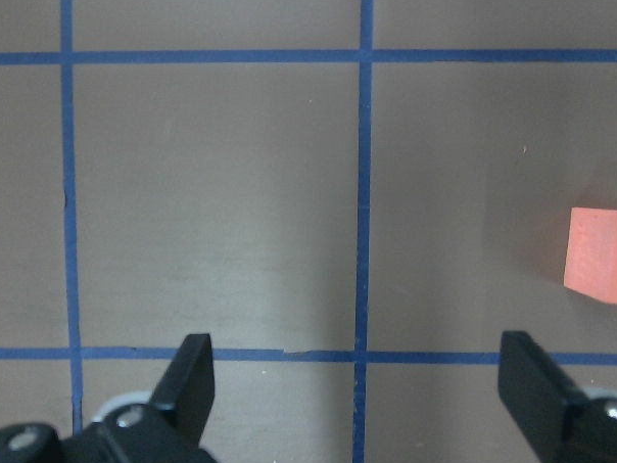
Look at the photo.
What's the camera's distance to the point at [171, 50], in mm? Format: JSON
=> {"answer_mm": 380}
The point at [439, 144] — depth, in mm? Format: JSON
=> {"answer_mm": 375}
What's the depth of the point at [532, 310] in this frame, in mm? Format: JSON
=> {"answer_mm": 382}
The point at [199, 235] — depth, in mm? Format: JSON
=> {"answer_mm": 391}
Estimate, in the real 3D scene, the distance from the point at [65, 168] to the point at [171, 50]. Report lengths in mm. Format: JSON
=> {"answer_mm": 128}
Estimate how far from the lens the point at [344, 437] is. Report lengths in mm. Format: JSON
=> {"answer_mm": 399}
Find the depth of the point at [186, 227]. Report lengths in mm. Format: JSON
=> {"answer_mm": 391}
